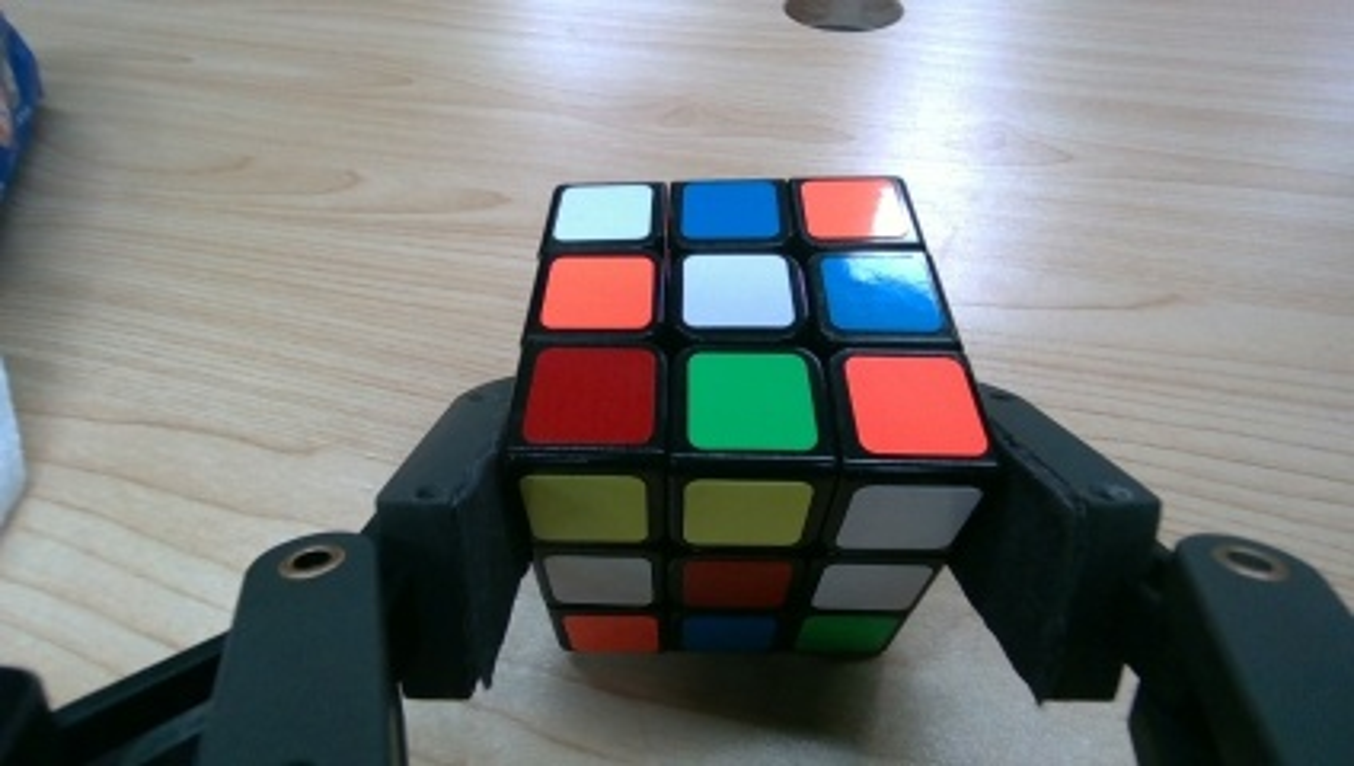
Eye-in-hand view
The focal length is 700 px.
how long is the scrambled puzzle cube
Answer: 7 cm
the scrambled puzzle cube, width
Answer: 5 cm
